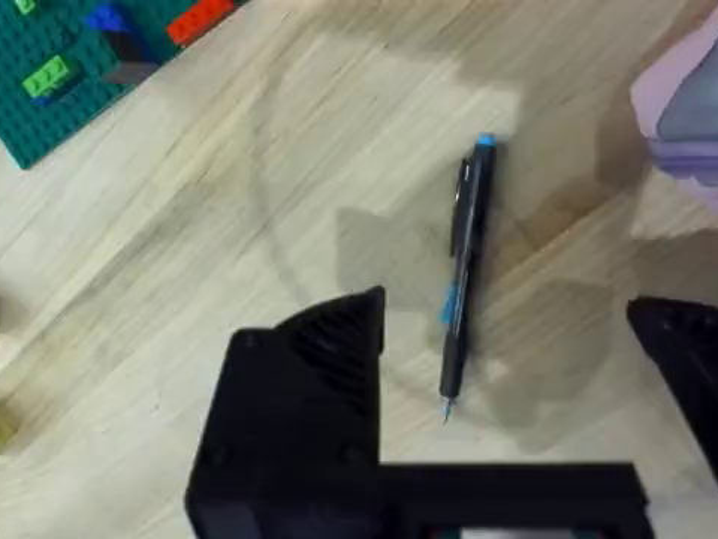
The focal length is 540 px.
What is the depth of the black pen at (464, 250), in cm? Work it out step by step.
Physical span ~ 13.1 cm
Edge pixels: (444, 398), (481, 134)
Span in pixels = sqrt((481 - 444)**2 + (398 - 134)**2) = 267 px
Distance = focal length * physical span / span in pixels = 540 * 13.1 / 267 = 26.5 cm
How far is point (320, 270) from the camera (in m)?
0.28
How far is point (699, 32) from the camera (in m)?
0.21
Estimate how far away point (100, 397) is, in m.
0.34
